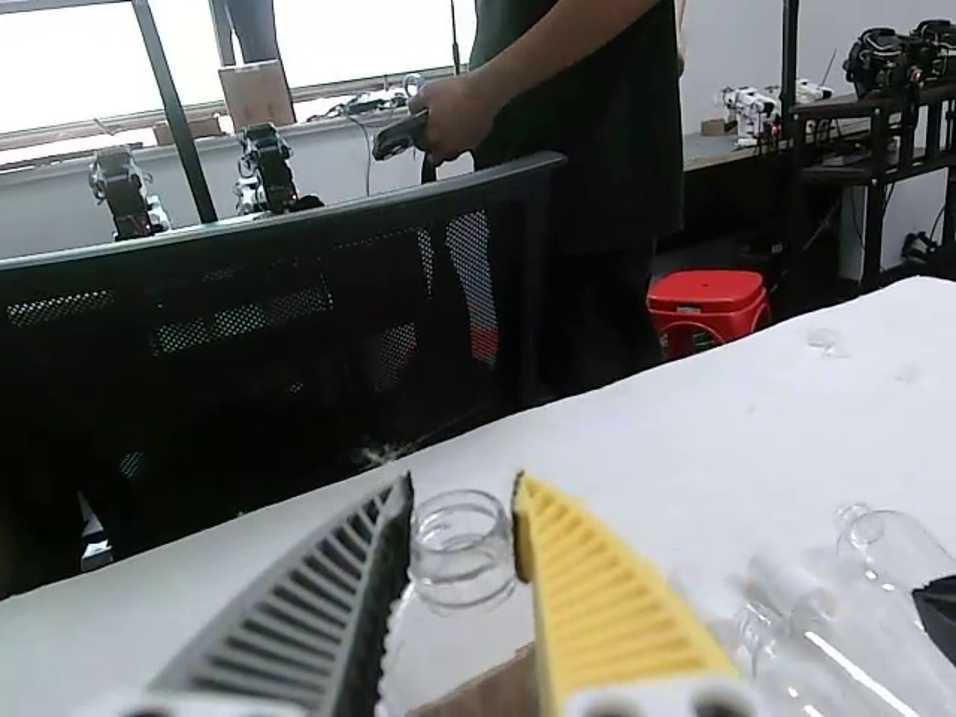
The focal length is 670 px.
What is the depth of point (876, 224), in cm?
191.5
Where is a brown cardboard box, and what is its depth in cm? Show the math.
Location: (254, 88)
Opposite edges: (226, 102), (288, 90)
Apparent span = sqrt((288 - 226)^2 + (102 - 90)^2) = 63 px
Real span: about 19.5 cm
Depth = focal length * real span / apparent span = 670 * 19.5 / 63 = 207.4 cm
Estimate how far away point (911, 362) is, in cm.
50.2
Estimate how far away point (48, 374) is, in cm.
54.0
